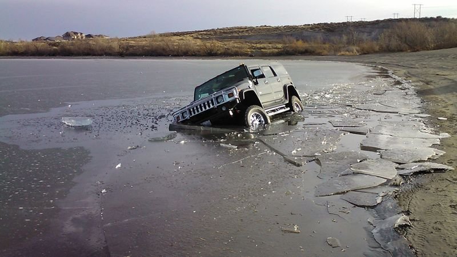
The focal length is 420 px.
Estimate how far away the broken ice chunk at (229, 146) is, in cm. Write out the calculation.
Opposite edges: (220, 143), (237, 148)
Actual span ≈ 38.0 cm
Span in pixels = √((237 − 220)² + (148 − 143)²) = 18 px
Distance = focal length × actual span ÷ span in pixels = 420 × 38.0 ÷ 18 = 886.7 cm
